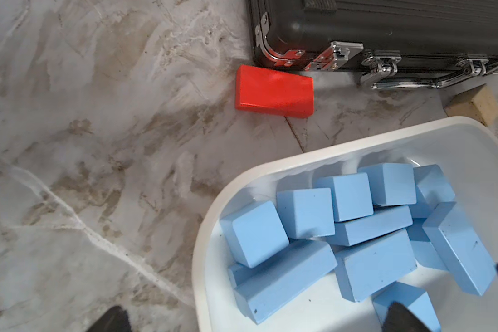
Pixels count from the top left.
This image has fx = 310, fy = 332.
Give me the in-plane correction for aiming the gripper at the red block near [275, 93]. (in mm) A rough figure will do. Leave out the unit. Count right and down as positive.
Answer: (14, -16)
In the direction the gripper is pointing, how far off is the matte blue cube near [254, 232]? (in mm) A rough figure will do. Leave out the unit.
Answer: 82
The light-blue block near [448, 227]: still ahead of the fingertips after they advance 50 mm in the direction they face? Write 1 for yes and 0 for no.
Answer: 1
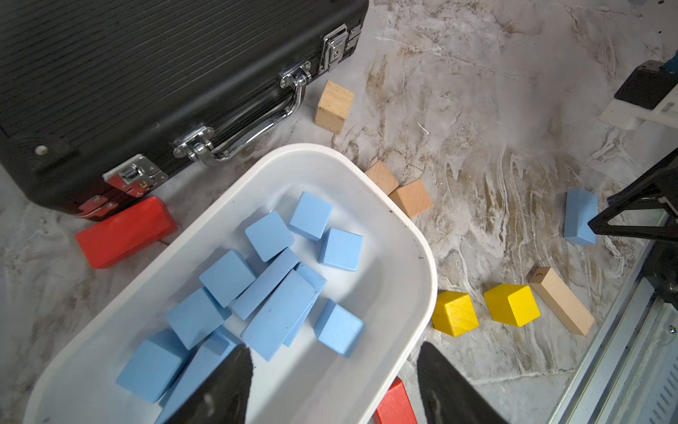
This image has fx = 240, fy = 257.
In the direction the gripper is pointing, how far off is the matte blue cube near [342, 243]? (in mm) A rough figure will do. Leave out the unit.
Answer: 111
The red block near [142, 224]: still ahead of the fingertips after they advance 43 mm in the direction they face? Write 1 for yes and 0 for no.
Answer: 1
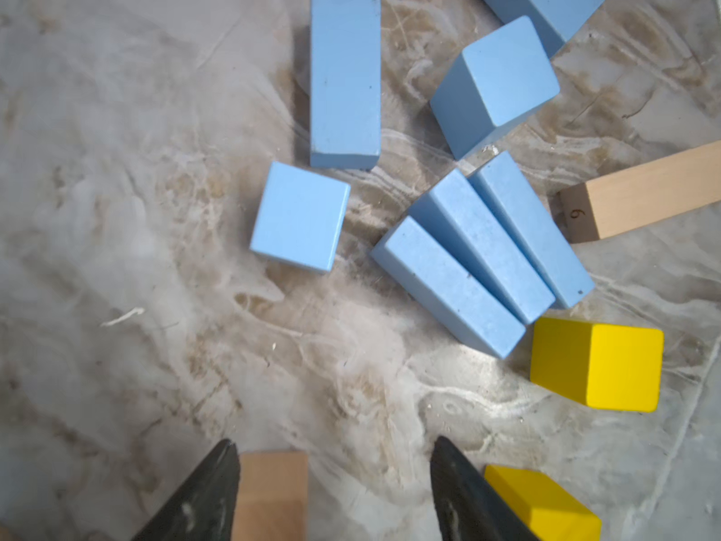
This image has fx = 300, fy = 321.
In the direction the gripper is pointing, how far off is the blue block near [500, 81]? (in mm) A rough figure will do. Leave out the unit.
Answer: 67
The yellow cube near [597, 363]: still ahead of the fingertips after they advance 60 mm in the direction they face? Write 1 for yes and 0 for no.
Answer: 0
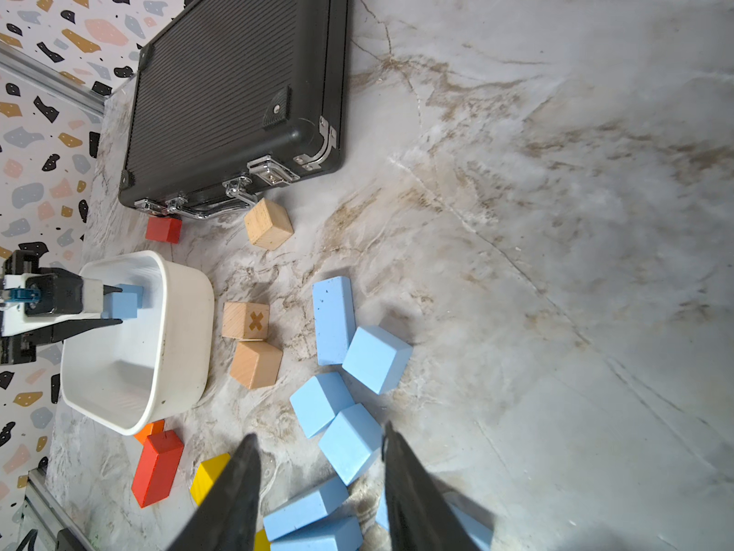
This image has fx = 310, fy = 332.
In the direction the gripper is pointing, how far off is the blue block near [334, 303]? (in mm) A rough figure will do. Leave out the unit.
Answer: 140
The white bin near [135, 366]: still ahead of the fingertips after they advance 180 mm in the direction they face? Write 1 for yes and 0 for no.
Answer: 1
